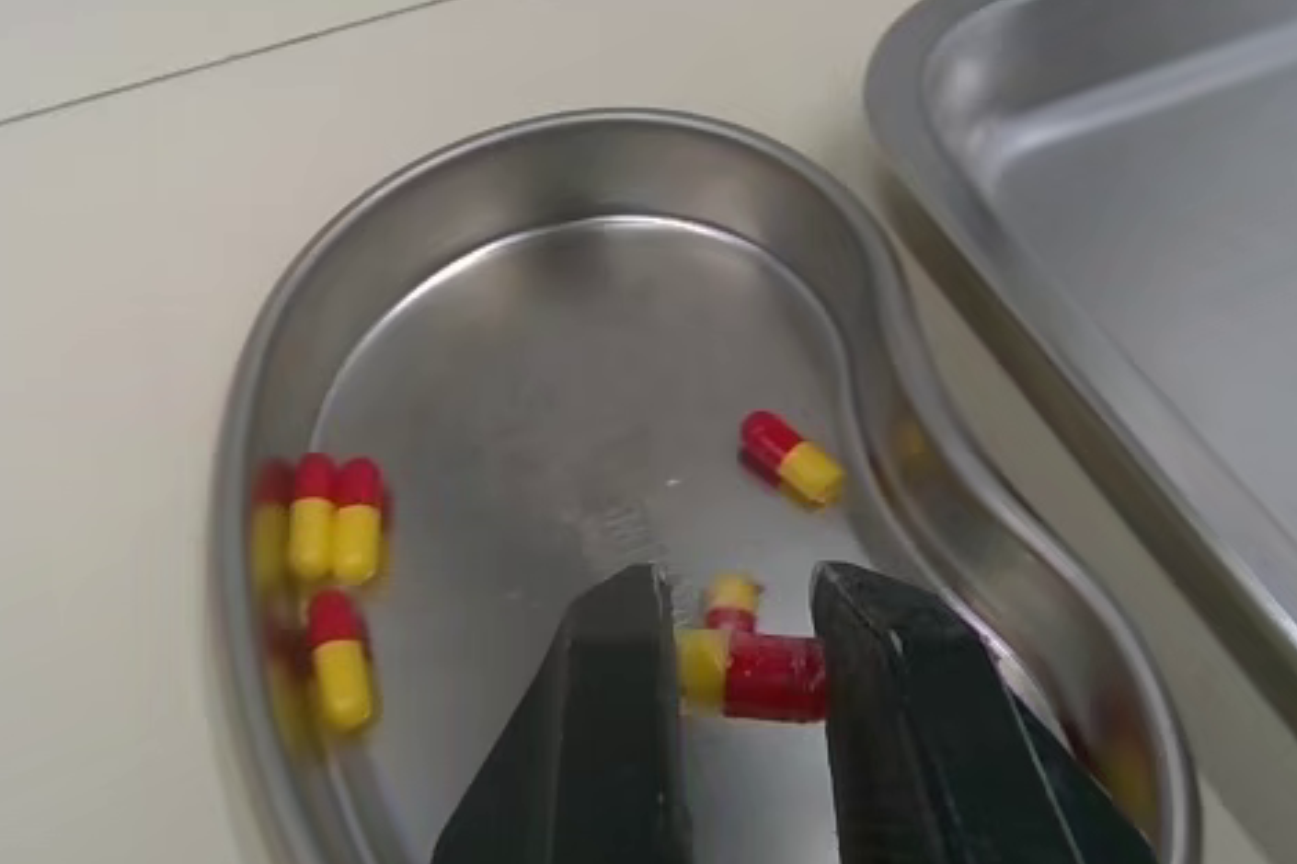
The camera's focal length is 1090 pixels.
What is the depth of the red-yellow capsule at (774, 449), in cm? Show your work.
True size ≈ 1.9 cm
Edge pixels: (743, 425), (834, 496)
Size in the image = √((834 - 743)² + (496 - 425)²) = 115 px
Depth = focal length · true size / size in the image = 1090 · 1.9 / 115 = 18.0 cm
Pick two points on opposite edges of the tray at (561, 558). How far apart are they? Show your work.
True size ≈ 11.1 cm
Edge pixels: (225, 616), (998, 483)
Size in the image = √((998 - 225)² + (616 - 483)²) = 784 px
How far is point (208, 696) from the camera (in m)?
0.162
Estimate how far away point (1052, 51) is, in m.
0.221
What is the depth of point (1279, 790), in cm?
15.2
